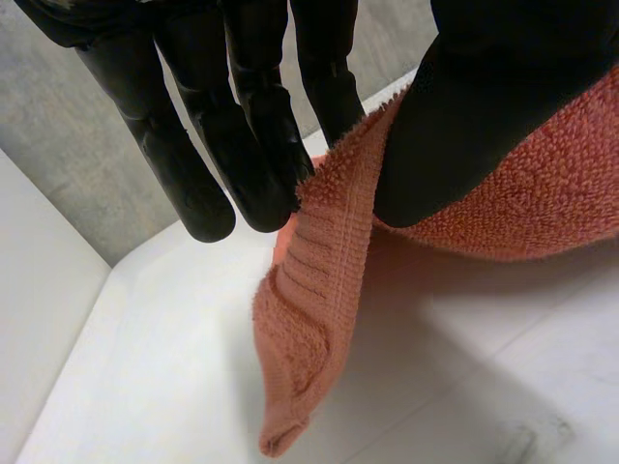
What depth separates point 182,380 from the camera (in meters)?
0.237

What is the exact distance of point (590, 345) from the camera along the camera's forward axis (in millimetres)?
121

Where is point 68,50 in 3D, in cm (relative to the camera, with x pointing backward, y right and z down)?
(-51.6, -33.2, -25.3)

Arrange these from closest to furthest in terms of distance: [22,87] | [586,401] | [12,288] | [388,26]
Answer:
[586,401] → [12,288] → [22,87] → [388,26]

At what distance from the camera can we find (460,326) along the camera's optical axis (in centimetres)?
15.3

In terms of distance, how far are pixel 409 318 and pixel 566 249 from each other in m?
0.069

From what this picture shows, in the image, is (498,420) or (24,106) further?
(24,106)

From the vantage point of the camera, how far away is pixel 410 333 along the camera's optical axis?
16.3 cm

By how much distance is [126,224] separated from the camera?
1.984ft

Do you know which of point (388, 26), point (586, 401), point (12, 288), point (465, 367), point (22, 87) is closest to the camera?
point (586, 401)

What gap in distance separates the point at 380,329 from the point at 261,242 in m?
0.191

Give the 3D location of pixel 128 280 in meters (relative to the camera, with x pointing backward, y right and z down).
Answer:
(-0.479, -0.231, 0.058)

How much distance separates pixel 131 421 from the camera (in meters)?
0.231

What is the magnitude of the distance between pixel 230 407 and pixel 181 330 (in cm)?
11.5

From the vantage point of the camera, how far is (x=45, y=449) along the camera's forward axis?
257 mm

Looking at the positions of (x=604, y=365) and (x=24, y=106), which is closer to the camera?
(x=604, y=365)

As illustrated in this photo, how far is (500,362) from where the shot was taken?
0.431 ft

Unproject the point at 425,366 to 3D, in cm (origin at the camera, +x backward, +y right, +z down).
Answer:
(-14.6, 4.4, 5.1)

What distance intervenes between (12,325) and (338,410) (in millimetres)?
340

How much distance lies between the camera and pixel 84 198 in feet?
1.889

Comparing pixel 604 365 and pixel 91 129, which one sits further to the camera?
pixel 91 129

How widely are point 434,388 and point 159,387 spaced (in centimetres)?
18.4

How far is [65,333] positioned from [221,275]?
8.03 inches
